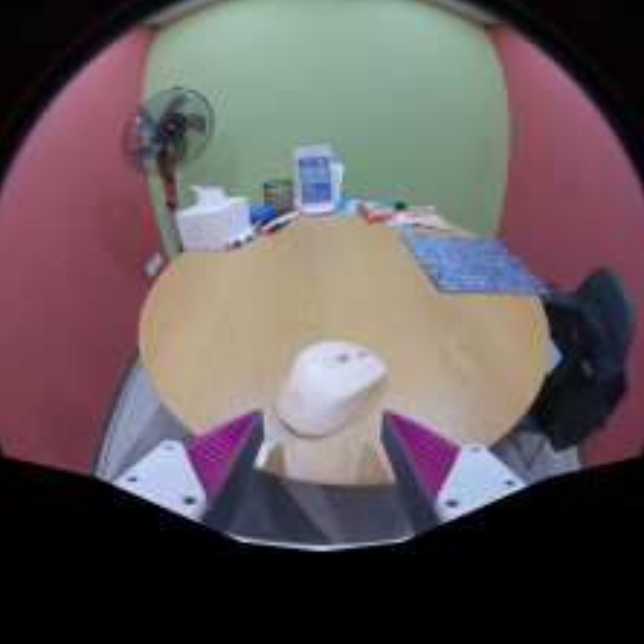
- the camera and the upright blue-and-white box @ <314, 181> more than 40 centimetres apart? Return a boolean.
= True
- Depth of the white box @ <216, 219> from the viewer (centimeters)? Just the number.
= 47.1
- From the camera, how far is the blue-grey patterned mouse mat @ <468, 265> (centimeters)? Just the number.
= 43.3
- distance camera the white computer mouse @ <335, 387>
In centimeters, please. Just the number.
= 20.4
- Which object has the greater depth, the round wooden table @ <259, 317> or the spot at <213, 146>?
= spot at <213, 146>
- What distance is there between the upright blue-and-white box @ <314, 181> and the white box @ <216, 219> (centimeters)? Just the number.
= 30.1
- How far away from the viewer does the spot at <123, 285> sit (centimeters)? Just the number.
= 107.6
- Say whether the spot at <158, 184> sits closer to the lens than the spot at <166, 155> does. Return a boolean.
= False
